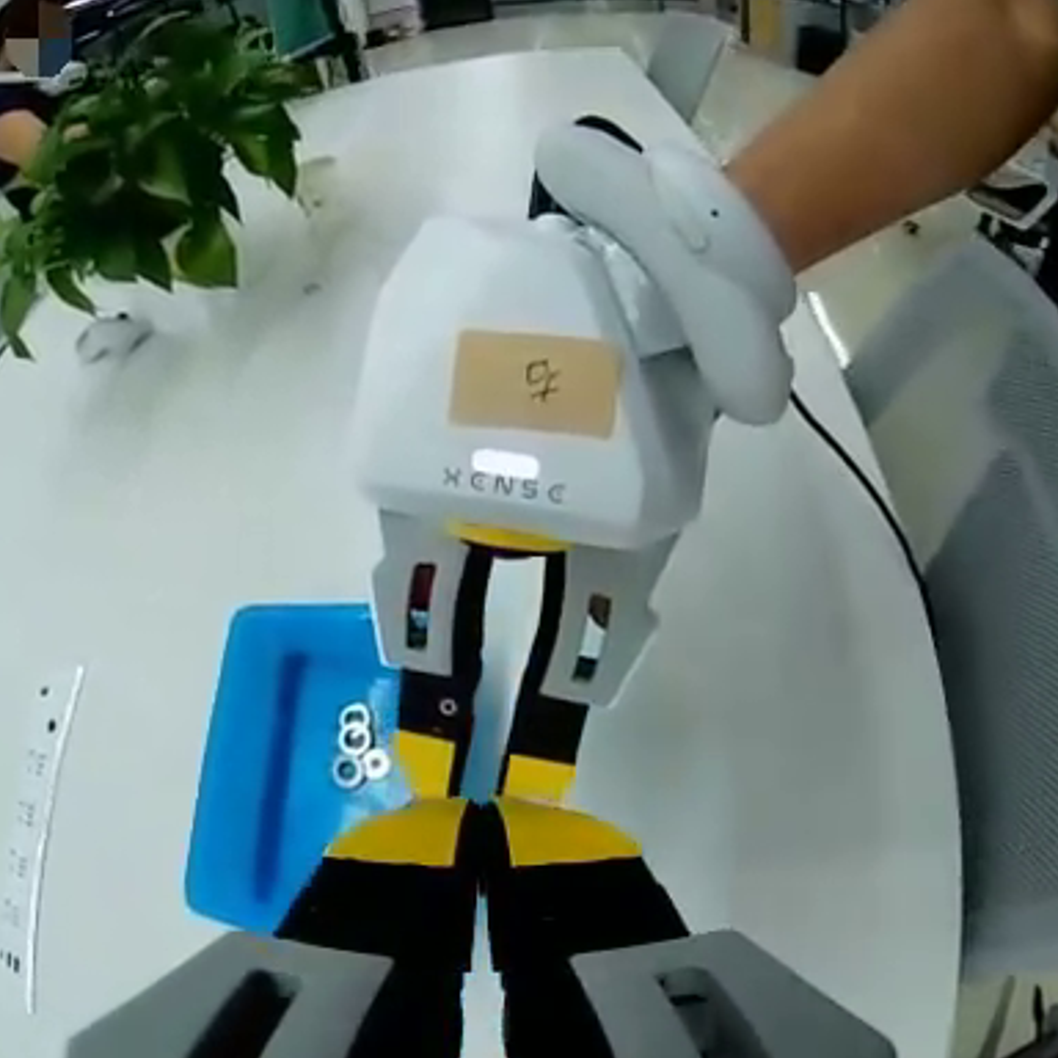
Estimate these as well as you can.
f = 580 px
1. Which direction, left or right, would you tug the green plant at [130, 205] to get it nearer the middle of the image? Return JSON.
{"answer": "right"}
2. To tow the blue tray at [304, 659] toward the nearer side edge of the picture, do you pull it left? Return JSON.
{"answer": "yes"}
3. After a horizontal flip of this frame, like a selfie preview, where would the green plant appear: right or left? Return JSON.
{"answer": "right"}
